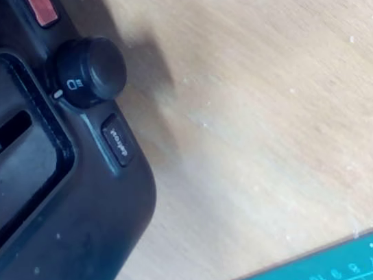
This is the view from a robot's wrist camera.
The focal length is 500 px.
real distance the button at (x=116, y=139) to the round black dial at (x=90, y=71): 2 inches.
depth reading for the button at (x=116, y=139): 11 inches.
